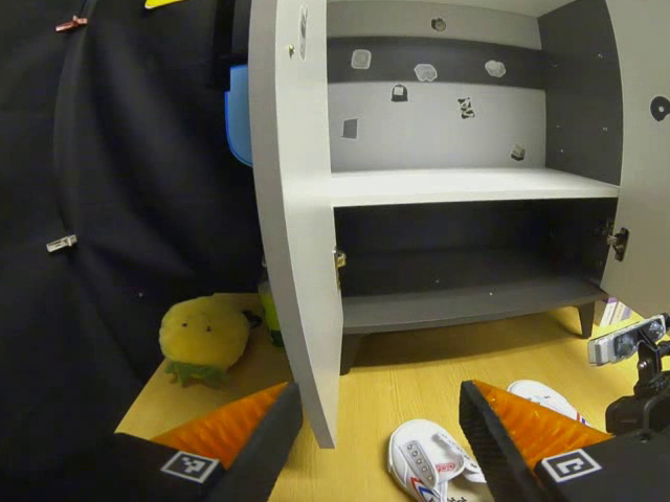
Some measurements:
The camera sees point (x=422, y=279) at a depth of 55.9 cm.
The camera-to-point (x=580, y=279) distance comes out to 47.7 cm.
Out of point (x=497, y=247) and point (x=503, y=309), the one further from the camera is point (x=497, y=247).
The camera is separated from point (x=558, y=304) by 43.6 cm.
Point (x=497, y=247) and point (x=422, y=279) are 22.8 cm apart.
